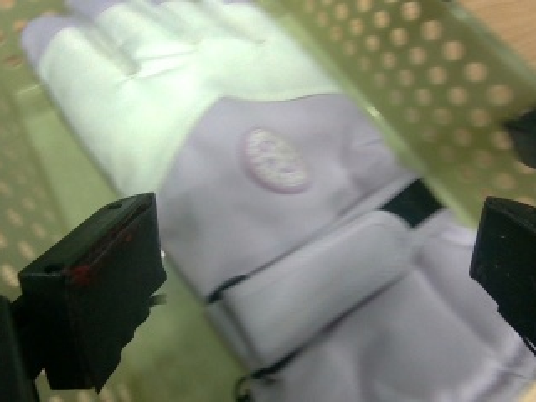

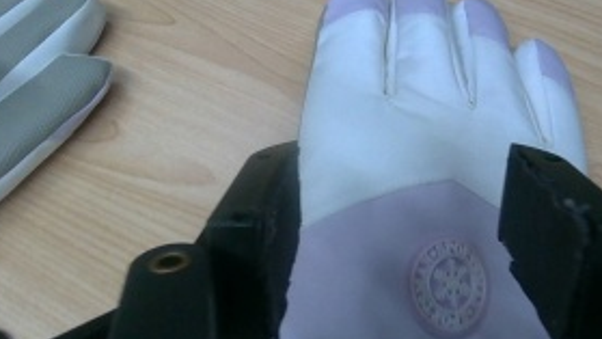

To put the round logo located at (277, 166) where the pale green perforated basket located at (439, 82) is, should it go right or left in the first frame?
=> right
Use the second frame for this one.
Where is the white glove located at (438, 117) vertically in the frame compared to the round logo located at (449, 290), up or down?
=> up
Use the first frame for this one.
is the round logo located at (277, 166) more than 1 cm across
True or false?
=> true
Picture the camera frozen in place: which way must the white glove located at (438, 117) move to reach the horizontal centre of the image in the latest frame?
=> left
